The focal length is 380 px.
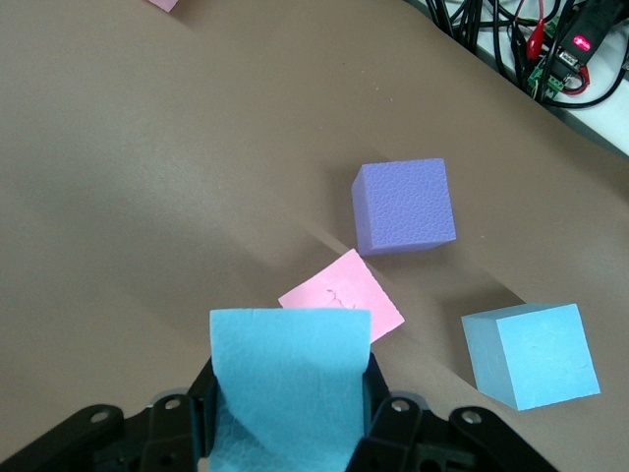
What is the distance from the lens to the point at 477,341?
11.60 inches

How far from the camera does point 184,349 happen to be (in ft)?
0.994

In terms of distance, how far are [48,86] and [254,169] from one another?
0.197 m

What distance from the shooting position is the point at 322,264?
31.8 cm

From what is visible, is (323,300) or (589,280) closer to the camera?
(323,300)

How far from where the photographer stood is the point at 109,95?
333mm

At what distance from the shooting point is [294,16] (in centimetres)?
35.2

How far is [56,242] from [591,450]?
0.466 metres

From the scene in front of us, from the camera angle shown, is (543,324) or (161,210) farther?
(161,210)

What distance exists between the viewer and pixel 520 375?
0.254 meters

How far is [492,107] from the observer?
34.5 centimetres

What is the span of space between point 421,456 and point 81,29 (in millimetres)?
422

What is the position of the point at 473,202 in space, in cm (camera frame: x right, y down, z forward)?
(13.6, -3.3, 33.1)

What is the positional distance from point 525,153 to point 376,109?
13.9 centimetres

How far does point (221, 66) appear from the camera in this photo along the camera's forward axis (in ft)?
1.121

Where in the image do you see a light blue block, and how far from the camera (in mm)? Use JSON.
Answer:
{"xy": [287, 379], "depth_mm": 133}

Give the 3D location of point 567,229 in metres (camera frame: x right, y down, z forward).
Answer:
(0.219, -0.009, 0.331)

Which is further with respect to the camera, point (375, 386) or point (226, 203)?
point (226, 203)
